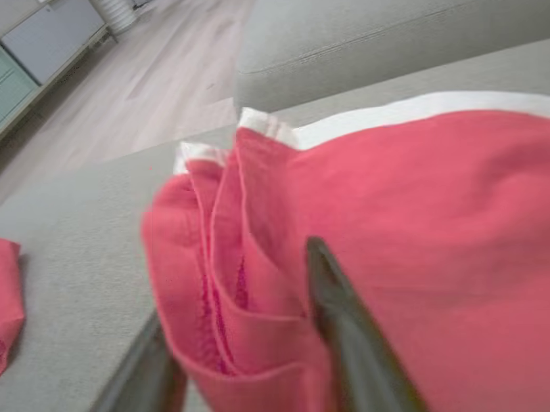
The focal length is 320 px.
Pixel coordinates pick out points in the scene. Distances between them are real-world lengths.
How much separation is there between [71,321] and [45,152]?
72.66 inches

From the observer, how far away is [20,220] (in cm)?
35.7

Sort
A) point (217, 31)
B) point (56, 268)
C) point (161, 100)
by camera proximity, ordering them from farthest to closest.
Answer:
point (217, 31), point (161, 100), point (56, 268)

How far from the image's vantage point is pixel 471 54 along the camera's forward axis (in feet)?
1.277

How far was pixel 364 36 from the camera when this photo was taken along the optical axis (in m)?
0.410

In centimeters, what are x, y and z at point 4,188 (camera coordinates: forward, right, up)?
(156.3, -138.0, 9.2)

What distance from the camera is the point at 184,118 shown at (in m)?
1.240

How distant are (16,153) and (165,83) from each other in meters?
1.084

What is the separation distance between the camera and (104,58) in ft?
8.186

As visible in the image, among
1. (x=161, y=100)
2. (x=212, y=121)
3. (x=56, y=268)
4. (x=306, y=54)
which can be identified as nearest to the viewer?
(x=56, y=268)

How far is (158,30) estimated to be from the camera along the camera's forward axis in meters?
2.397

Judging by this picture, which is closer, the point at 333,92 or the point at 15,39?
the point at 333,92

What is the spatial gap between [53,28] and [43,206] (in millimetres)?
2455

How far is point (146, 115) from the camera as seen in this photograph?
55.78 inches

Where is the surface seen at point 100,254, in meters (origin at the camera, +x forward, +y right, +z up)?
(0.236, -0.132, -0.037)

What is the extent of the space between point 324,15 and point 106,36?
3.119 meters

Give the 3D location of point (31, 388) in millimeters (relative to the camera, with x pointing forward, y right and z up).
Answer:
(177, -145, -109)

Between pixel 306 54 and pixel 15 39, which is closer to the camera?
pixel 306 54

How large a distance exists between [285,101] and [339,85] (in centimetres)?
7.6

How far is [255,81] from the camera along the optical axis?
1.549 ft

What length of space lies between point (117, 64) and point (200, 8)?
704mm

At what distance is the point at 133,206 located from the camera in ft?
0.874
